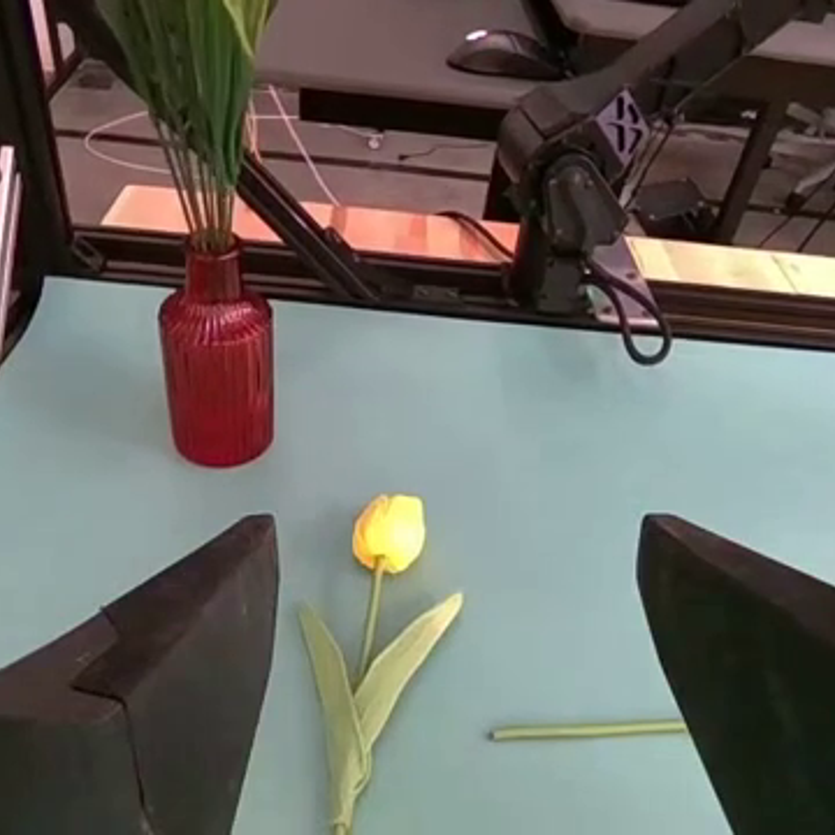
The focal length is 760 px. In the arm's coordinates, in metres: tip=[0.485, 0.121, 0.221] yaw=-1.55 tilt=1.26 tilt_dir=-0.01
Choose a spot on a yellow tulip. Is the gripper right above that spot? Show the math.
Yellow tulip: at (393, 520)
Where the gripper would land: below the picture
Gap right in the picture ~ 0.001 m
Gap up in the picture ~ 0.181 m
Picture right, in the arm's axes = (cos(yaw), sin(yaw)) = (cos(-1.55), sin(-1.55)) = (0.021, -1.000)
Picture up, in the arm's axes = (-sin(yaw), cos(yaw)) = (1.000, 0.021)
Move = gap right * picture right + gap up * picture up = 0.001 * (0.021, -1.000) + 0.181 * (1.000, 0.021) = (0.181, 0.003) m
Goal = tip + move = (0.485, 0.121) + (0.181, 0.003) = (0.666, 0.124) m
Distance to move = sqrt(0.181**2 + 0.003**2) = 0.181 m
Lined up (within 0.02 m)? 0.181 >= 0.02, so no
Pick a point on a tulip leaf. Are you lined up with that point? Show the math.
Tulip leaf: at (414, 645)
Where the gripper would land: below the picture
Gap right in the picture ~ 0.012 m
Gap up in the picture ~ 0.121 m
Picture right, in the arm's axes = (cos(yaw), sin(yaw)) = (cos(-1.55), sin(-1.55)) = (0.021, -1.000)
Picture up, in the arm's axes = (-sin(yaw), cos(yaw)) = (1.000, 0.021)
Move = gap right * picture right + gap up * picture up = 0.012 * (0.021, -1.000) + 0.121 * (1.000, 0.021) = (0.121, -0.009) m
Goal = tip + move = (0.485, 0.121) + (0.121, -0.009) = (0.606, 0.112) m
Distance to move = sqrt(0.121**2 + (-0.009)**2) = 0.121 m
Lined up (within 0.02 m)? 0.121 >= 0.02, so no
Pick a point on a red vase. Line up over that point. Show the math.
Red vase: at (212, 314)
Where the gripper would land: below the picture
Gap right in the picture ~ -0.096 m
Gap up in the picture ~ 0.248 m
Picture right, in the arm's axes = (cos(yaw), sin(yaw)) = (cos(-1.55), sin(-1.55)) = (0.021, -1.000)
Picture up, in the arm's axes = (-sin(yaw), cos(yaw)) = (1.000, 0.021)
Move = gap right * picture right + gap up * picture up = -0.096 * (0.021, -1.000) + 0.248 * (1.000, 0.021) = (0.246, 0.101) m
Goal = tip + move = (0.485, 0.121) + (0.246, 0.101) = (0.731, 0.222) m
Distance to move = sqrt(0.246**2 + 0.101**2) = 0.266 m
Lined up before the move (within 0.02 m)? 0.266 >= 0.02, so no
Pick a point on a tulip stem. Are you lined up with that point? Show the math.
Tulip stem: at (372, 618)
Where the gripper would land: below the picture
Gap right in the picture ~ -0.007 m
Gap up in the picture ~ 0.145 m
Picture right, in the arm's axes = (cos(yaw), sin(yaw)) = (cos(-1.55), sin(-1.55)) = (0.021, -1.000)
Picture up, in the arm's axes = (-sin(yaw), cos(yaw)) = (1.000, 0.021)
Move = gap right * picture right + gap up * picture up = -0.007 * (0.021, -1.000) + 0.145 * (1.000, 0.021) = (0.145, 0.010) m
Goal = tip + move = (0.485, 0.121) + (0.145, 0.010) = (0.630, 0.131) m
Distance to move = sqrt(0.145**2 + 0.010**2) = 0.145 m
Lined up (within 0.02 m)? 0.145 >= 0.02, so no
